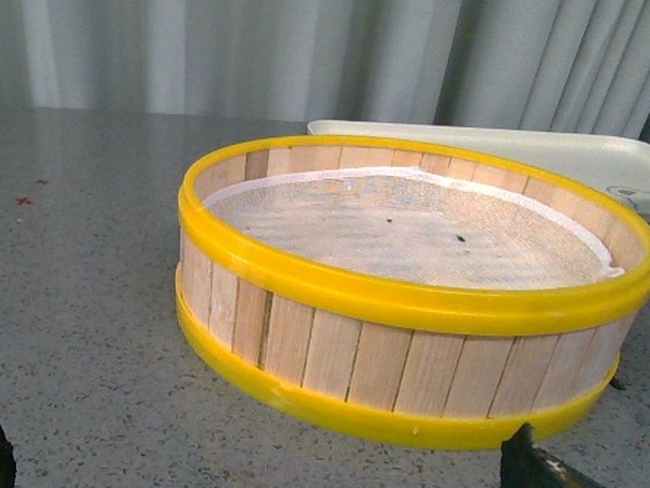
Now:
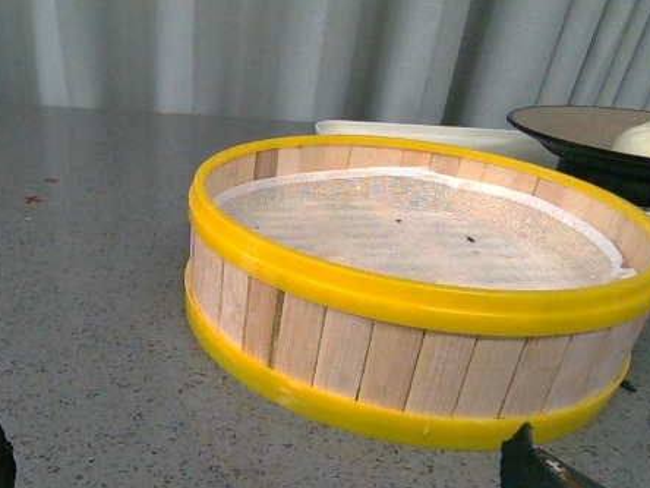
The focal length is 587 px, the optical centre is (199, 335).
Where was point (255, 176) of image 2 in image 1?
[246, 177]
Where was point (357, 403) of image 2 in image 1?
[347, 404]
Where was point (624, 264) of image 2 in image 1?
[612, 263]
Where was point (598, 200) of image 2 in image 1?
[586, 199]
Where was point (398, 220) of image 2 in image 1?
[389, 220]
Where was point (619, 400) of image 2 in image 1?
[609, 399]
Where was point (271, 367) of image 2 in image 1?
[261, 368]
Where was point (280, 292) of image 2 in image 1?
[268, 293]
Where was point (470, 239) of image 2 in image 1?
[461, 239]
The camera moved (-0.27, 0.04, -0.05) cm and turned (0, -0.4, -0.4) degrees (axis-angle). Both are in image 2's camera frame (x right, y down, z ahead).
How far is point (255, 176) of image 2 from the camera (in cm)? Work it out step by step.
Same point in image 1: (246, 177)
Lens distortion: small
With the camera's turn undone = (246, 177) rotated by (0, 0.4, 0.4) degrees = (251, 177)
Parallax in x = 251 - 255 = -4 px, too small to triangulate
Estimated depth ≈ 35.4 cm
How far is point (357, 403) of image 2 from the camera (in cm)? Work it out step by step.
Same point in image 1: (347, 404)
Lens distortion: small
With the camera's turn undone = (347, 404) rotated by (0, 0.4, 0.4) degrees = (351, 405)
Parallax in x = 351 - 357 = -6 px, too small to triangulate
Estimated depth ≈ 22.2 cm
